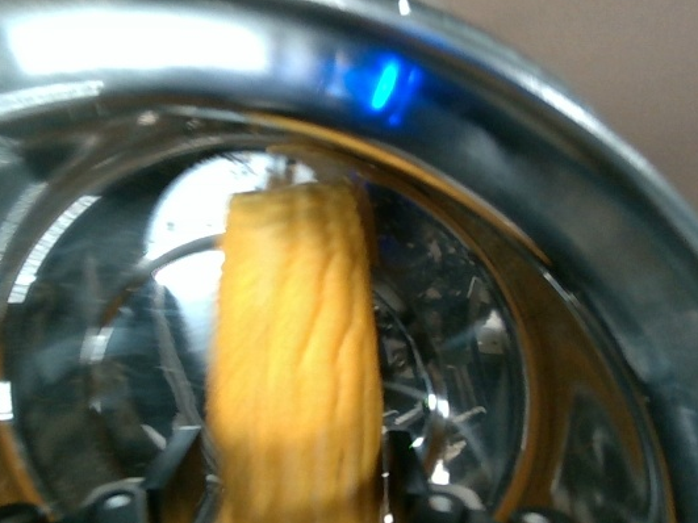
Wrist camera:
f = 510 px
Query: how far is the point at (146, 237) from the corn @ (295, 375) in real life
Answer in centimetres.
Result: 9.3 cm
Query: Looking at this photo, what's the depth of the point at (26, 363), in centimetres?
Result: 20.0 cm
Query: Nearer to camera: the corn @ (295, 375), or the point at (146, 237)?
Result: the corn @ (295, 375)
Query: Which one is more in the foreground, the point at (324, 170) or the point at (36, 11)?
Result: the point at (36, 11)
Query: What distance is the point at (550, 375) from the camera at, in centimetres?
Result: 18.1 cm
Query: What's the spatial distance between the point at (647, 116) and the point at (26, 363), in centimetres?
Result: 26.4 cm
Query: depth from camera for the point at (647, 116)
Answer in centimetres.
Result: 19.9 cm
